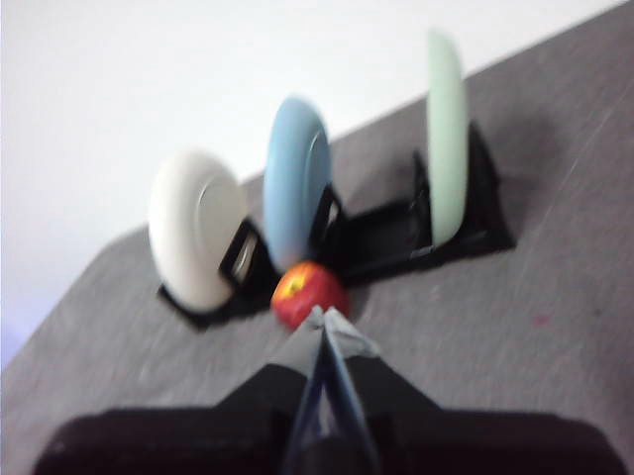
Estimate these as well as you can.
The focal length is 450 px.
Operator: From this vantage point, how far off is the surface at 258,39? A rough figure will do. Write numbers in words.
Robot: Seventy-four centimetres
Operator: From this vantage point, how far off is the surface at 316,80? A rough figure will do. Write numbers in words.
Robot: Seventy-seven centimetres
Operator: From this vantage point, how far off is the surface at 67,243? A rough figure will do. Write numbers in words.
Robot: One hundred eleven centimetres
Operator: From this vantage point, how far off is the surface at 237,172? A rough figure will do. Write numbers in words.
Robot: Ninety-two centimetres
Operator: From this vantage point, how far off is the apple at 306,293? A rough figure will do. Write numbers in words.
Robot: Forty-one centimetres
Operator: From this vantage point, how far off is the surface at 493,332? A rough figure will do. Write numbers in words.
Robot: Thirty-five centimetres
